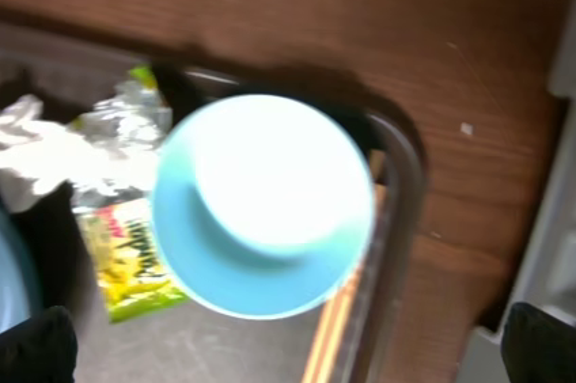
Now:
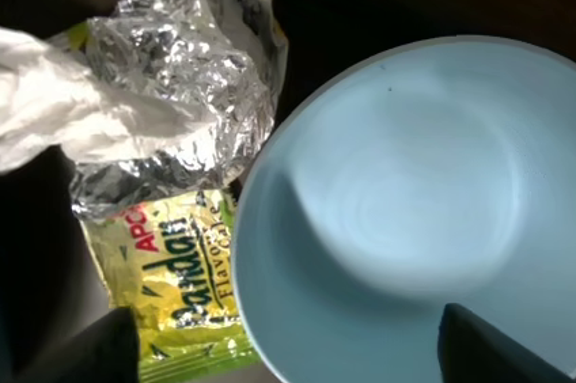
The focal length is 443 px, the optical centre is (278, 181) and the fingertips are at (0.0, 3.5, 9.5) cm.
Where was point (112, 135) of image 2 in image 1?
[95, 170]
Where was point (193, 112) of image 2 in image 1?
[136, 155]
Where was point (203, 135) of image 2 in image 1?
[142, 166]
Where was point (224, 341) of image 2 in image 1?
[165, 288]
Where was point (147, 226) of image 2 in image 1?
[117, 223]
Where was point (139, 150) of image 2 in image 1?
[110, 177]
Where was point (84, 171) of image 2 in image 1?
[82, 190]
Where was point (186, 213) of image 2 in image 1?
[140, 214]
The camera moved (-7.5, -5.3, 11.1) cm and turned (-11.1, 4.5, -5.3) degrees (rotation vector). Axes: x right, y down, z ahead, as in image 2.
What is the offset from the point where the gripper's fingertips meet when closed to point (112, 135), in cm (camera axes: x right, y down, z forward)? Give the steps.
In image 1: (95, 170)
Lens distortion: small
Corrected for the turn = (95, 170) rotated by (11.1, -4.5, 5.3) degrees = (53, 61)
Parallax in y = 61 - 135 = -74 px
Pixels from centre = 61 - 181 = -120 px
Depth = (focal length * move down - pixels from centre * move ahead) / parallax = (443 * (-5.3) - (-120) * 11.1) / (-74) = (-2347.9 - (-1332)) / (-74) = -1015.9 / (-74) = 13.7 cm
Right of the camera = (x - centre x) * depth / focal length = (112 - 278) * 13.7 / 443 = -5.1 cm
Down from the camera = (y - centre y) * depth / focal length = (135 - 181) * 13.7 / 443 = -1.4 cm
Offset = (right, down, depth) - fingertips = (-5.1, -1.4, 13.7) - (0.0, 3.5, 9.5) = (-5.1, -4.9, 4.2) cm
Between the fingers? no
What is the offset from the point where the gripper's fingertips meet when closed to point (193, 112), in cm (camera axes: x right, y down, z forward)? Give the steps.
In image 1: (136, 155)
Lens distortion: small
Corrected for the turn = (136, 155) rotated by (11.1, -4.5, 5.3) degrees = (98, 49)
Parallax in x = 98 - 193 = -95 px
Pixels from centre = 98 - 278 = -180 px
Depth = (focal length * move right - pixels from centre * move ahead) / parallax = (443 * (-7.5) - (-180) * 11.1) / (-95) = (-3322.5 - (-1998)) / (-95) = -1324.5 / (-95) = 13.9 cm
Right of the camera = (x - centre x) * depth / focal length = (193 - 278) * 13.9 / 443 = -2.7 cm
Down from the camera = (y - centre y) * depth / focal length = (112 - 181) * 13.9 / 443 = -2.2 cm
Offset = (right, down, depth) - fingertips = (-2.7, -2.2, 13.9) - (0.0, 3.5, 9.5) = (-2.7, -5.7, 4.4) cm
Between the fingers? no
